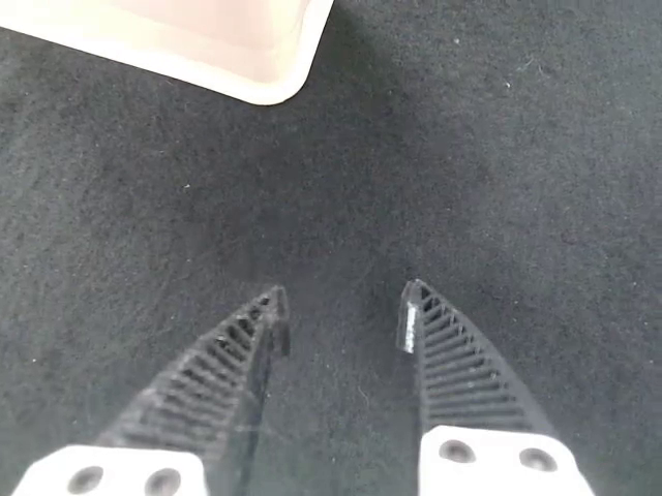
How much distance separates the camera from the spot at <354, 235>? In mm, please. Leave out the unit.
188
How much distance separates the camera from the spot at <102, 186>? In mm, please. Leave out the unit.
188
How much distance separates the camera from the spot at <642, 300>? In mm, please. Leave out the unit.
187
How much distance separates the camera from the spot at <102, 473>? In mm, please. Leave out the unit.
74
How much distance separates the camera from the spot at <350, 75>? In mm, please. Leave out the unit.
200
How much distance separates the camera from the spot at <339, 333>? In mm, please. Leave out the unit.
181
